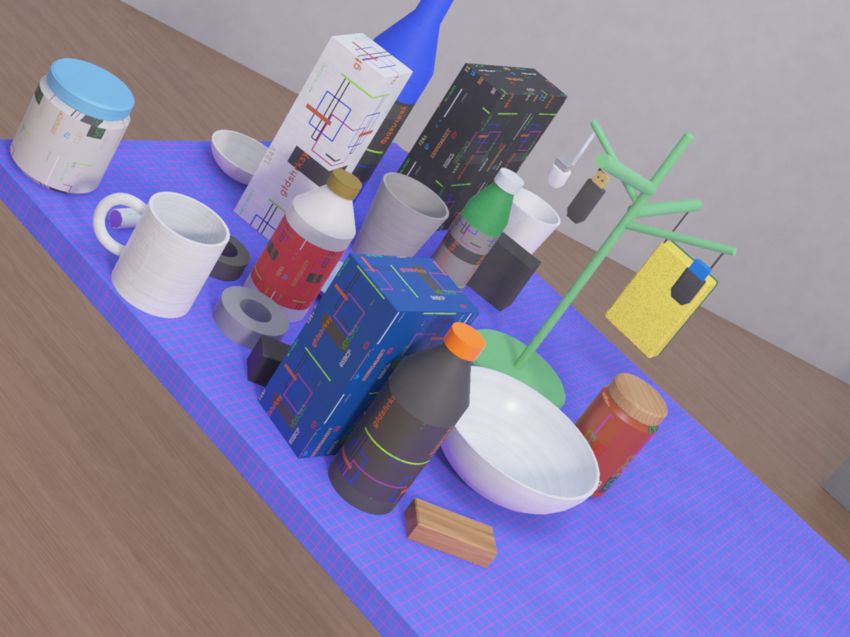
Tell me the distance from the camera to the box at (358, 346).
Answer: 0.96 metres
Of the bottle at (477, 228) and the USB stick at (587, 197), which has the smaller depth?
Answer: The USB stick
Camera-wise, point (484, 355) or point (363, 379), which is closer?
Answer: Point (363, 379)
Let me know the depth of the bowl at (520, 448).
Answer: 1.19 metres
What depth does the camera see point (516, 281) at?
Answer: 1.42 metres
